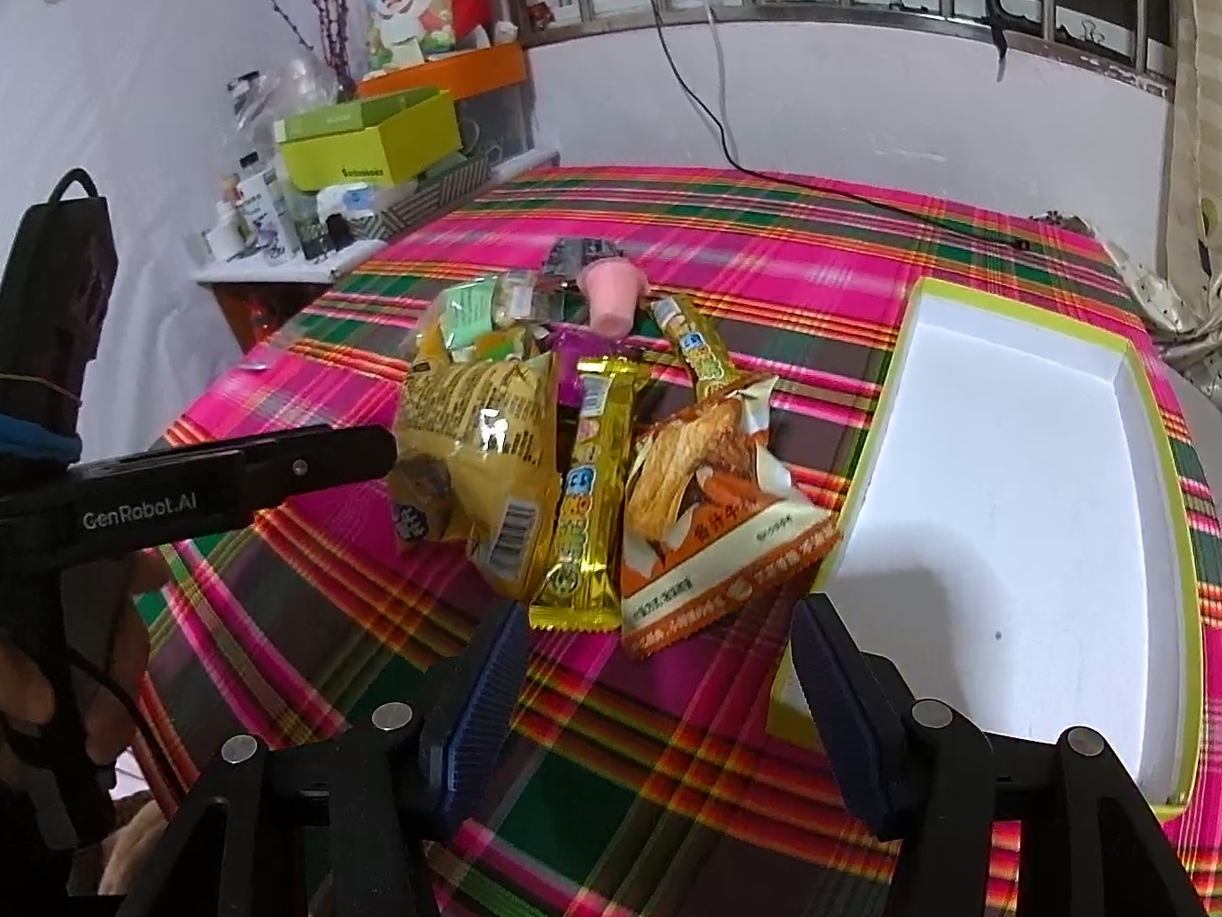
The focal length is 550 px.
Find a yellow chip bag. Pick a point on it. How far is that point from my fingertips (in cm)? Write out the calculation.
Where the fingertips would meet: pixel (660, 614), depth ≈ 12.9 cm
Yellow chip bag: pixel (475, 432), depth ≈ 19.0 cm
Forward = object depth − fingertip depth = 19.0 − 12.9 = 6.1 cm
Right of the fingertips ≈ -6.6 cm
Down from the fingertips ≈ -4.7 cm
Straight-line distance = √(forward² + right² + down²) = √(6.1² + (-6.6)² + (-4.7)²) = 10.1 cm
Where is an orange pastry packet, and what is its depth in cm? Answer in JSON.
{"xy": [720, 526], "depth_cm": 17.2}
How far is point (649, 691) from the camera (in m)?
0.184
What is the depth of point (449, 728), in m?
0.072
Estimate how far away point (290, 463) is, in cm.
13.9
